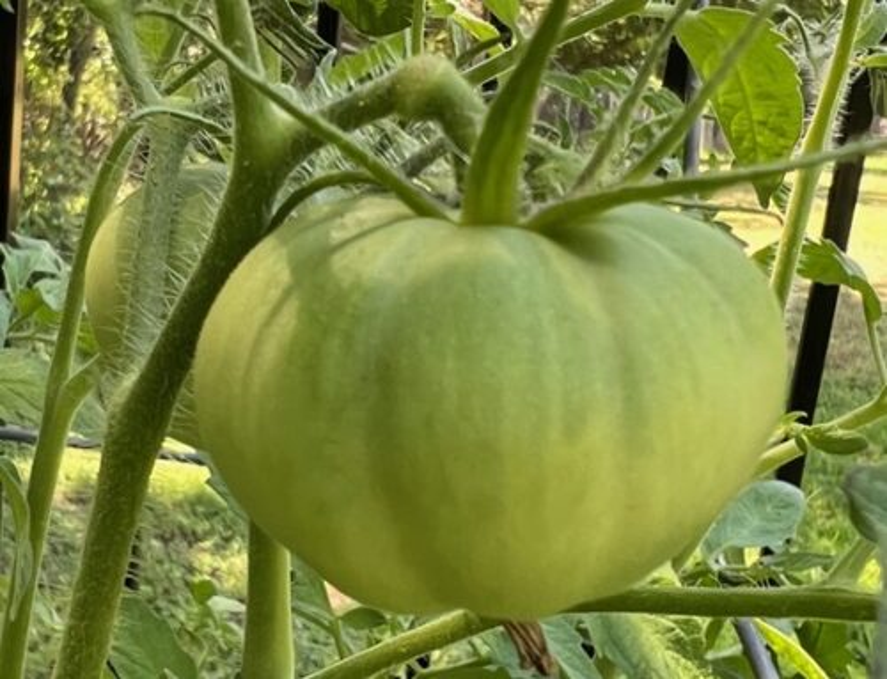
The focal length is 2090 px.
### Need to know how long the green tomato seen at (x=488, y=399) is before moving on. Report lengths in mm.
Around 96 mm long.

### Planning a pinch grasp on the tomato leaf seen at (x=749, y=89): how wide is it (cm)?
Close to 2.1 cm.

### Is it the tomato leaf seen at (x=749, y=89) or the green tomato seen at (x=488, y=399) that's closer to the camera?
Should be the green tomato.

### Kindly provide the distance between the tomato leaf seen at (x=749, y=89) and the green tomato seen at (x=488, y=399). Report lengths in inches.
Somewhere around 6.0 in.

